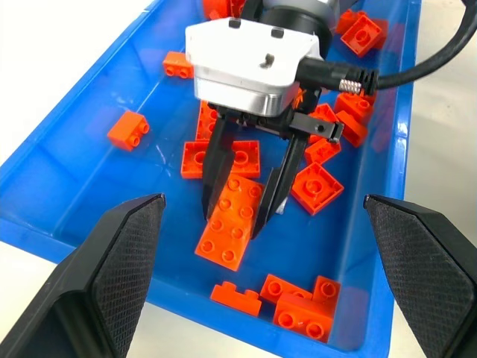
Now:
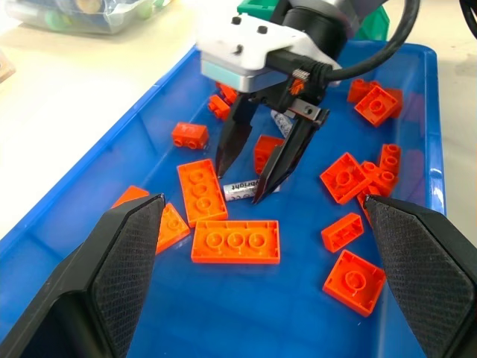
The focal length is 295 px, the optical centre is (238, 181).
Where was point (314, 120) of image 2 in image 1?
moved
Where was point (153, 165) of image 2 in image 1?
[146, 93]
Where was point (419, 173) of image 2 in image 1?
[391, 94]
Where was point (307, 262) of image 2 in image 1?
hidden
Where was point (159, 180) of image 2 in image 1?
[152, 107]
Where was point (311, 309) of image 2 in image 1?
[289, 212]
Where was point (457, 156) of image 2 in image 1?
[432, 86]
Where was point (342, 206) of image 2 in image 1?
hidden
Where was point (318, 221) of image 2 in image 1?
hidden
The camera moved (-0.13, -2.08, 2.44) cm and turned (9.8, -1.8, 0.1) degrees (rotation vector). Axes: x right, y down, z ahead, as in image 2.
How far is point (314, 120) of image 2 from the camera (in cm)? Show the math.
Match in image 1: it moved, so can't triangulate
Estimated depth ≈ 19.0 cm
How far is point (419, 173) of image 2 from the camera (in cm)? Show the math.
Match in image 1: (391, 94)
Lens distortion: small
With the camera's turn undone = (391, 94) rotated by (-9.8, 1.8, -0.1) degrees = (397, 145)
Parallax in y = 145 - 173 = -28 px
Pixels from centre = 145 - 181 = -36 px
Depth = (focal length × move down - pixels from centre × move ahead) / parallax = (295 × (-2.08) - (-36) × 2.44) / (-28) = (-613.6 - (-87.84)) / (-28) = -525.76 / (-28) = 18.8 cm
